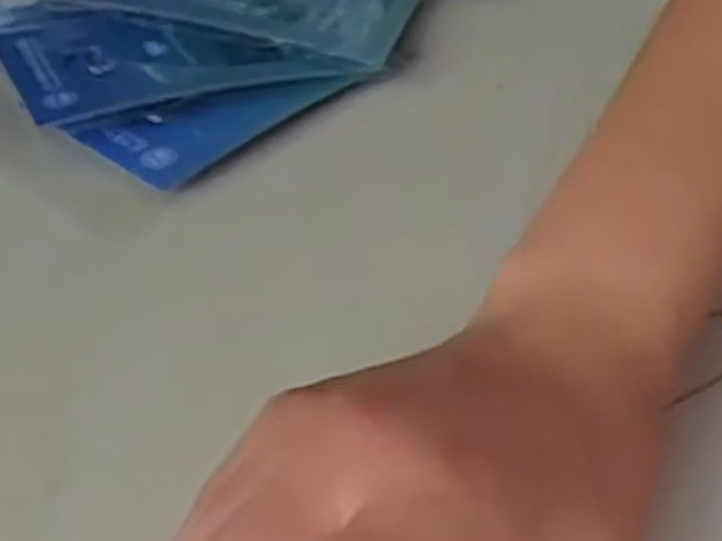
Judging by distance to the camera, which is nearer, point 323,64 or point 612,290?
point 612,290

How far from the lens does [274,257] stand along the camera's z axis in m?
0.360

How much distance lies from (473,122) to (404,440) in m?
0.244

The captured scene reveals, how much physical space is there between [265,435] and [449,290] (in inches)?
5.49

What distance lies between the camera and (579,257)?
0.262 meters

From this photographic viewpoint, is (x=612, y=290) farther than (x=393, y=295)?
No

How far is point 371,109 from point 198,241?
9.8cm

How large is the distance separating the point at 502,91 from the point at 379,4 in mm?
65

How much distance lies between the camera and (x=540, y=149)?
0.417m

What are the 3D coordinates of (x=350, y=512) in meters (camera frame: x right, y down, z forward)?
(-0.002, 0.043, 0.195)

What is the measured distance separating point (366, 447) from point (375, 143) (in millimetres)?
219

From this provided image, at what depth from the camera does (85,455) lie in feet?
0.982

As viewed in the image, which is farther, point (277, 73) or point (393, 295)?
point (277, 73)

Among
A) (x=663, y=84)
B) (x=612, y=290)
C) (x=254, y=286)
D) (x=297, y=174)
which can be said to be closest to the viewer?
(x=612, y=290)

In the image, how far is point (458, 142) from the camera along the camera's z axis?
1.365 ft

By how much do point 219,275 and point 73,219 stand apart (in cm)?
5.5

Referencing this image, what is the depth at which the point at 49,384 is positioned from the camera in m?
0.319

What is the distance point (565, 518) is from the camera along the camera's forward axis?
0.701 feet

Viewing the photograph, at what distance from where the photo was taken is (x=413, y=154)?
0.406m

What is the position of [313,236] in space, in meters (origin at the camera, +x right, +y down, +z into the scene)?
(-0.016, -0.012, 0.371)

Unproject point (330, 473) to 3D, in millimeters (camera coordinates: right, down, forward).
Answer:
(-6, 38, 202)

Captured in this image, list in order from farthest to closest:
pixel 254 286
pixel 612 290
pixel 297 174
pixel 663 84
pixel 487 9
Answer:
1. pixel 487 9
2. pixel 297 174
3. pixel 254 286
4. pixel 663 84
5. pixel 612 290

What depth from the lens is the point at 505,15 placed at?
19.00 inches
